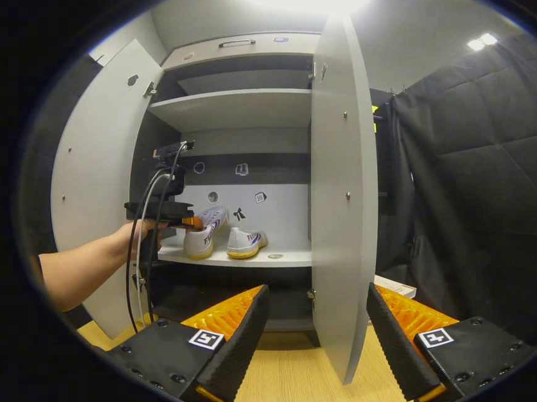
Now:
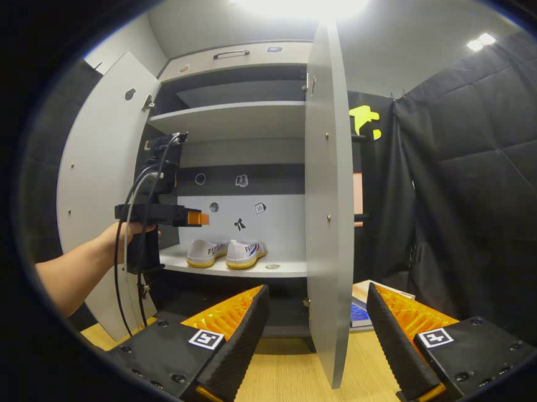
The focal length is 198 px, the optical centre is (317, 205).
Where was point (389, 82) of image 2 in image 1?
[389, 77]
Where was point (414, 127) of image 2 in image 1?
[413, 121]
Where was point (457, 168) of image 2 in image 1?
[456, 162]
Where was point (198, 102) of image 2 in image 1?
[201, 89]
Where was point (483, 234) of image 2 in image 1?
[482, 227]
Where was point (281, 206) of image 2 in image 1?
[283, 196]
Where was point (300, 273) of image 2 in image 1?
[304, 262]
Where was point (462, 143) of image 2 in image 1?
[462, 138]
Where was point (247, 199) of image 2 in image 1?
[248, 188]
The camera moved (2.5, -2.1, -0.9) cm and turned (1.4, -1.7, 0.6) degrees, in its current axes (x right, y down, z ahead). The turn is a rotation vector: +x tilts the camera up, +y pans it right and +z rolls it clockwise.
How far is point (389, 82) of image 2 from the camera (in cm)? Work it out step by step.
In image 1: (389, 77)
Lens distortion: too large to triangulate
Estimated depth ≈ 104.6 cm
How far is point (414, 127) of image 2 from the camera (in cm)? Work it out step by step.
In image 1: (413, 121)
Lens distortion: too large to triangulate
Estimated depth ≈ 92.9 cm
